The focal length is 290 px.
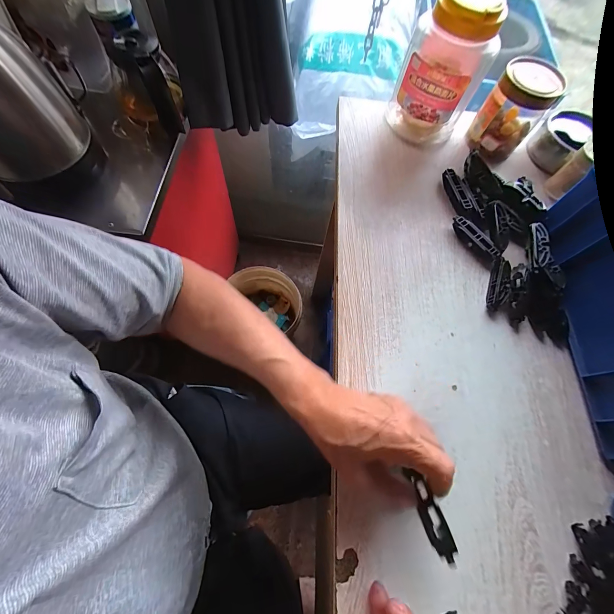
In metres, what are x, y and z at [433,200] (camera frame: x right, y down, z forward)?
(0.196, -0.165, 0.455)

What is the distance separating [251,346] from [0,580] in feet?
0.681

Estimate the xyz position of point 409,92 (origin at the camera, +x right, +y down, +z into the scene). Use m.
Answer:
(0.156, -0.325, 0.444)

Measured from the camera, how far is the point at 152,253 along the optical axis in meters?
0.303

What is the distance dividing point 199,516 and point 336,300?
30.4 cm

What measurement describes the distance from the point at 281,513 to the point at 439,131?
1077 millimetres

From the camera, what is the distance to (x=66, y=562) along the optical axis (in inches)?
7.50

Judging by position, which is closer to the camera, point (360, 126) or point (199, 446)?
point (199, 446)

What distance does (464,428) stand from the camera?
1.072 ft

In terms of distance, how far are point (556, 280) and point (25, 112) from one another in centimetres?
71.3

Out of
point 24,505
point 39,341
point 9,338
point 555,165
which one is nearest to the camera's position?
point 24,505

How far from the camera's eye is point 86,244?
0.803 feet

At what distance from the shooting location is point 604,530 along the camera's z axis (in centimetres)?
29.1

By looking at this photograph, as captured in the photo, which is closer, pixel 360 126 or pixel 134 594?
pixel 134 594

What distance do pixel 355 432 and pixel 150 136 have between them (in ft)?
1.825

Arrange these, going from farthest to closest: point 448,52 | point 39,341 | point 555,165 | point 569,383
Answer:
point 555,165 → point 448,52 → point 569,383 → point 39,341

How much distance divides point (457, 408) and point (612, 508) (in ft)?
0.577

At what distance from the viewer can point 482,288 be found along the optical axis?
396mm

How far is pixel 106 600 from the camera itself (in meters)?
0.215

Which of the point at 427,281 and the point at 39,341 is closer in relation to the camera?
the point at 39,341

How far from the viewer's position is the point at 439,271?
40.0 centimetres

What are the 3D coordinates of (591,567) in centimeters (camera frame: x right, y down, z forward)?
(27.2, 24.9, 28.0)

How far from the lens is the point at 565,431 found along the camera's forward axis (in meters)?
0.330
